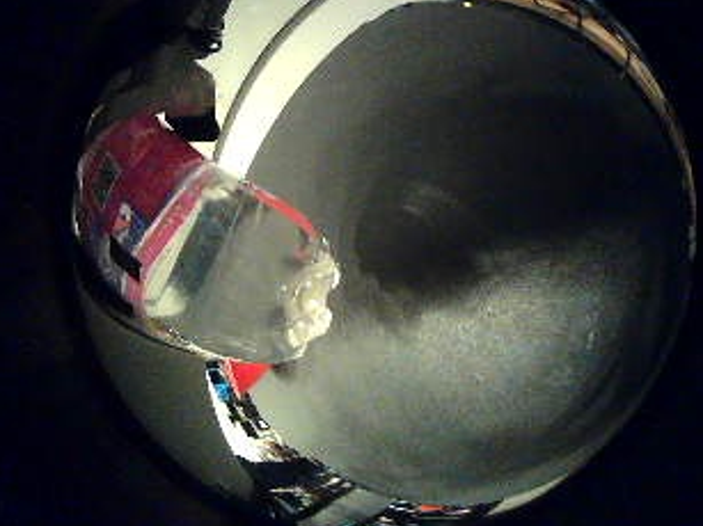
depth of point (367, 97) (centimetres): 13
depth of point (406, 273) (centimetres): 10
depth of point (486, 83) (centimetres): 5
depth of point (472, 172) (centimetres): 7
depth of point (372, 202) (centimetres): 12
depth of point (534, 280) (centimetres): 5
